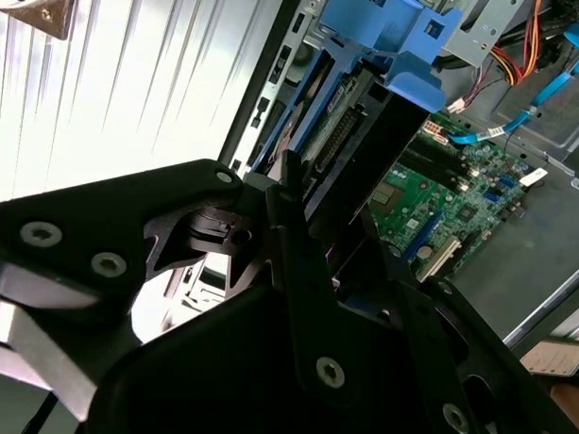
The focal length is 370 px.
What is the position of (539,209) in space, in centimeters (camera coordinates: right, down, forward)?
(29.3, -0.8, 43.1)

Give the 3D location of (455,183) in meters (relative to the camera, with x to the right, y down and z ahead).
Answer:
(0.201, -0.040, 0.447)

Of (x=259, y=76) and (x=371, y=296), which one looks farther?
(x=259, y=76)

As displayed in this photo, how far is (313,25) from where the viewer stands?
24.7 centimetres

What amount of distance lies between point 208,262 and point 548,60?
390 millimetres

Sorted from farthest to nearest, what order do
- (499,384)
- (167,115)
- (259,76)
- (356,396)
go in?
(167,115), (259,76), (499,384), (356,396)

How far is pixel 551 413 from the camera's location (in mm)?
88

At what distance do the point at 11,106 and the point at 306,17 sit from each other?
403 mm

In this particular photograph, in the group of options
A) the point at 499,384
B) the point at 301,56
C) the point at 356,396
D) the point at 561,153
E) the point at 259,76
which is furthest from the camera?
the point at 301,56

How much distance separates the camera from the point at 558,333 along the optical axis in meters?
0.598

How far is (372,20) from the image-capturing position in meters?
0.240

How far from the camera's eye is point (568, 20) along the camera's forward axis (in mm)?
318

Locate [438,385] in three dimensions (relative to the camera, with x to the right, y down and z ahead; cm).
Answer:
(3.0, 3.4, 7.5)

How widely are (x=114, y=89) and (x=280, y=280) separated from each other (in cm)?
43.7

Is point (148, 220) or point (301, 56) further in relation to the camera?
point (301, 56)

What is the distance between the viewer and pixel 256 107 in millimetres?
273

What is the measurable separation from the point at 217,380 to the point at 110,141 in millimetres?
471

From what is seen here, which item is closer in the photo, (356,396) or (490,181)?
(356,396)

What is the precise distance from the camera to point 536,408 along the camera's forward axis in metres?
0.088

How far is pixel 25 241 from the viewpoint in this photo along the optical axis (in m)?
0.066

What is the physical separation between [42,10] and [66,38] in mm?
31

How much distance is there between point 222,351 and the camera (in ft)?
0.225

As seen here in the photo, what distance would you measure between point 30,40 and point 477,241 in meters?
0.590
